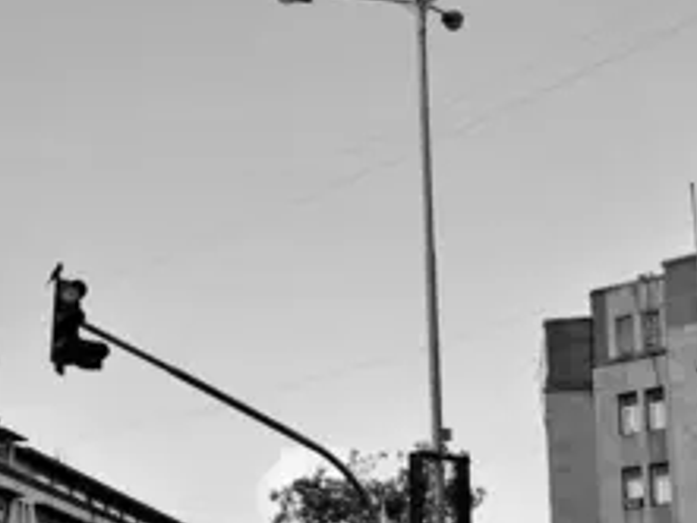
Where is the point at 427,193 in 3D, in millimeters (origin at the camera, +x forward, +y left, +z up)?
(26788, -1125, 973)

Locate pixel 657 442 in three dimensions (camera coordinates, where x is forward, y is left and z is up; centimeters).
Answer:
(7526, -1242, -735)

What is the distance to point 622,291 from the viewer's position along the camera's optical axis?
78.3 meters

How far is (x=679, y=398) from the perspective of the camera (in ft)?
244

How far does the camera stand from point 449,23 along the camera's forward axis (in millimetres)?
26501

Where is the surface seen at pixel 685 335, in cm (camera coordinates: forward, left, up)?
(7474, -1341, -299)

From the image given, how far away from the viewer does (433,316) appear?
26.1 meters

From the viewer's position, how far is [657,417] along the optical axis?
75629 mm

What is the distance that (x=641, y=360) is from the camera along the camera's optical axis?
76.4 metres

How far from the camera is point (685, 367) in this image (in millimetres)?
74426

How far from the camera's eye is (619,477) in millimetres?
76138

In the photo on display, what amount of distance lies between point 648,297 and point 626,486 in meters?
7.90

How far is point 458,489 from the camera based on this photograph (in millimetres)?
23400
